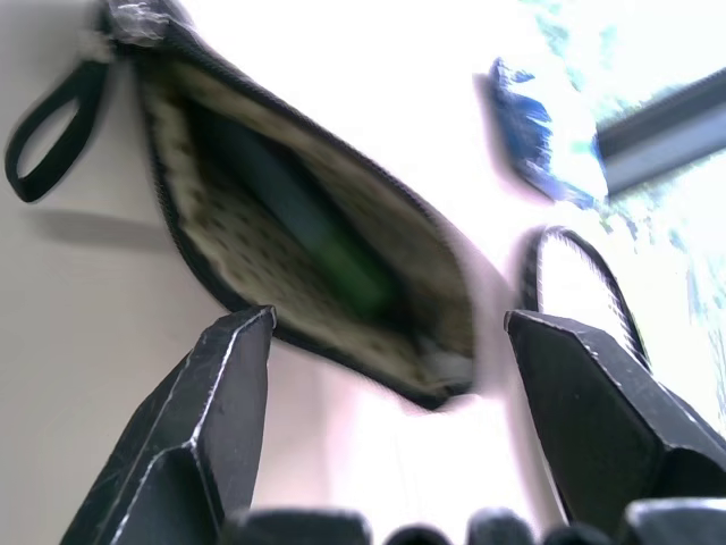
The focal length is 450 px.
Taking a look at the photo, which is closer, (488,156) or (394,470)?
(394,470)

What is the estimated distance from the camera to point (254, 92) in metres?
0.108

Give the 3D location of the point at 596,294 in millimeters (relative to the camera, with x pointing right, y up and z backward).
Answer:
(213, -20, -400)

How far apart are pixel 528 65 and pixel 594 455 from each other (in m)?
0.419

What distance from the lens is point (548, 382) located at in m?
0.084

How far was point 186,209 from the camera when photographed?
13.7cm

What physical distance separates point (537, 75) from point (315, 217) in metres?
0.355

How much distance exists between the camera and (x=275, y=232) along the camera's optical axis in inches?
6.13

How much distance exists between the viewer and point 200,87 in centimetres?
11.6

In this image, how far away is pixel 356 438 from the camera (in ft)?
0.581

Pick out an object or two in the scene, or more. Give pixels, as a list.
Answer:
- green highlighter (340, 266)

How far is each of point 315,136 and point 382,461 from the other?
13.3 cm

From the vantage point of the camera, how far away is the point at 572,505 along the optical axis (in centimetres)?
7.7

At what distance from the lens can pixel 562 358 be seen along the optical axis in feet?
0.260

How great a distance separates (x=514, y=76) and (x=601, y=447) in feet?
1.265

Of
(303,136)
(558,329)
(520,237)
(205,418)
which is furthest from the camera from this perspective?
(520,237)

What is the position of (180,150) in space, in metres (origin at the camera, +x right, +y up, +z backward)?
(-0.054, 0.037, -0.135)

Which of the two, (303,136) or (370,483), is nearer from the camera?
(303,136)
